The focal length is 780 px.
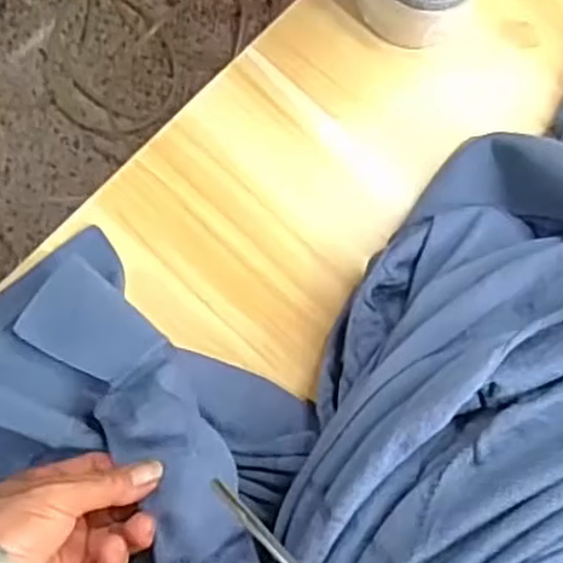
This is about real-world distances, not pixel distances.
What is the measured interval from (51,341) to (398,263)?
8.51 inches

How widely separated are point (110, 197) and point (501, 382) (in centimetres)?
28.4

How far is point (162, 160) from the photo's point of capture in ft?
1.771

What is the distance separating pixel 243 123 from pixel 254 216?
6.8 cm

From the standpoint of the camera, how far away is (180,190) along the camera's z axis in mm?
537

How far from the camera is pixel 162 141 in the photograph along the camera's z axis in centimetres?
54.0

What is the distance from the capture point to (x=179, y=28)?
1319 mm

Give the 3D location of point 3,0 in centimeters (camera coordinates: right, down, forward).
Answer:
(-45.8, -46.0, 132.3)

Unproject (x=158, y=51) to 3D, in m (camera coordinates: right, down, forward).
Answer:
(-0.201, -0.376, 1.311)

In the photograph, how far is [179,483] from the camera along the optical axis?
0.417 meters

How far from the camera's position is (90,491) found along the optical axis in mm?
388

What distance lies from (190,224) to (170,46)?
0.864 meters

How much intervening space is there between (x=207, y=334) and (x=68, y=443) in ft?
0.397

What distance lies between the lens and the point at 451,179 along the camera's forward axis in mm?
511

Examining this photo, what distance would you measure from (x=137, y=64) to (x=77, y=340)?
0.928 metres

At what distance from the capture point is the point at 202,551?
41.1cm

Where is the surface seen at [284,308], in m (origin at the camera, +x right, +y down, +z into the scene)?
(0.002, 0.019, 0.524)

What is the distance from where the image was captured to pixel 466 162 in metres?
0.510
